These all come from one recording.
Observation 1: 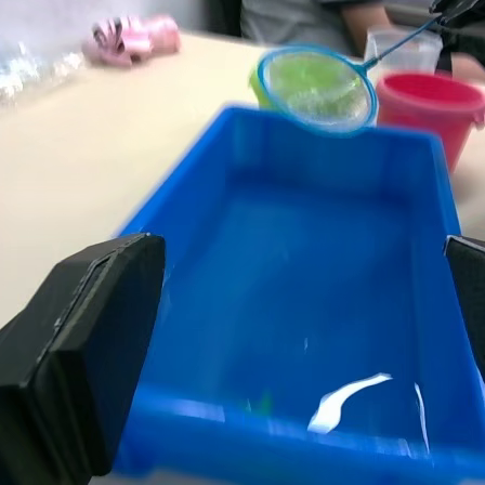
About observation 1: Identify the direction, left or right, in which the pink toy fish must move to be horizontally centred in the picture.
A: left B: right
B: right
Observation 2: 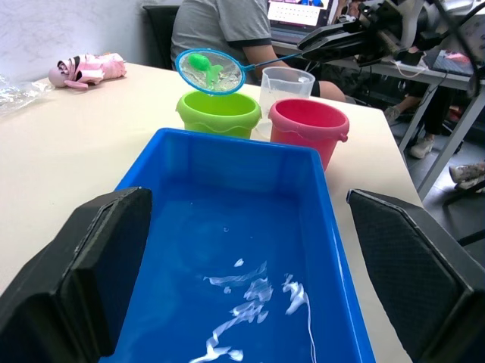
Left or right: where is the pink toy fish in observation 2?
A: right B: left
B: left
